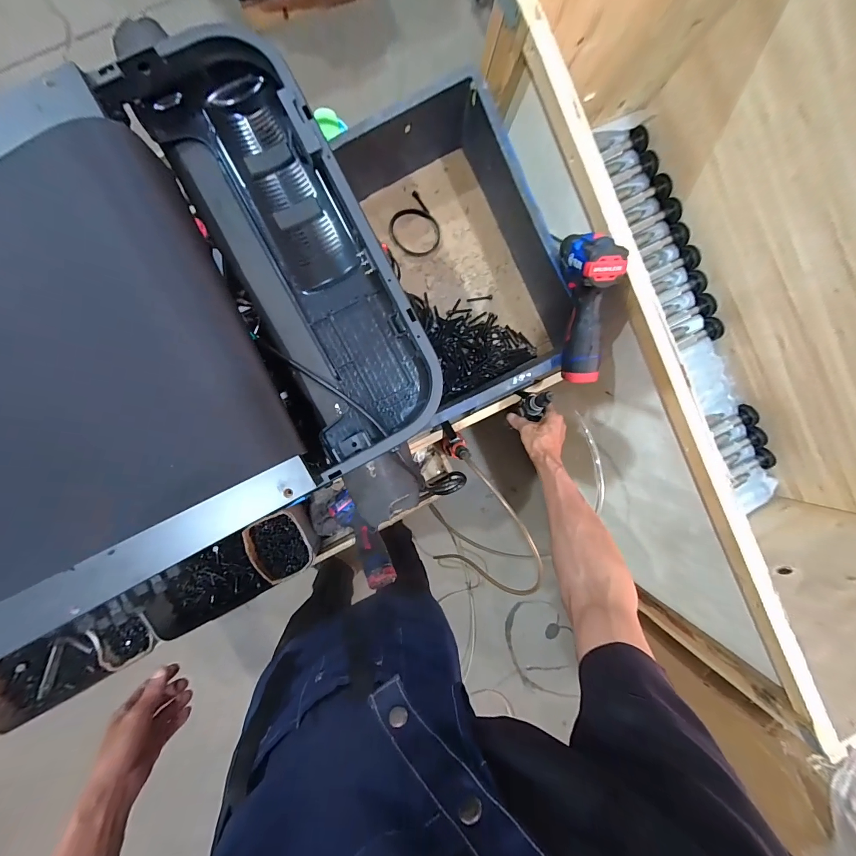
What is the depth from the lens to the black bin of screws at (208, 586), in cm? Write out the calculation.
Edge pixels: (147, 621), (250, 562)
Physical span parallel to the image plane ≈ 22.9 cm
Span in pixels = √((250 − 147)² + (621 − 562)²) = 119 px
Focal length ≈ 360 px
Depth = focal length × physical span ÷ span in pixels = 360 × 22.9 ÷ 119 = 69.3 cm
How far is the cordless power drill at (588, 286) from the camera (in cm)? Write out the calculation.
Edge pixels: (592, 233), (592, 383)
Physical span parallel to the image plane ≈ 22.9 cm
Span in pixels = 383 − 233 = 150 px
Depth = focal length × physical span ÷ span in pixels = 360 × 22.9 ÷ 150 = 55.0 cm
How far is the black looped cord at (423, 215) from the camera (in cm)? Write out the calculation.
Edge pixels: (412, 190), (421, 257)
Physical span parallel to the image plane ≈ 13.6 cm
Span in pixels = √((421 − 412)² + (257 − 190)²) = 68 px
Depth = focal length × physical span ÷ span in pixels = 360 × 13.6 ÷ 68 = 72.0 cm
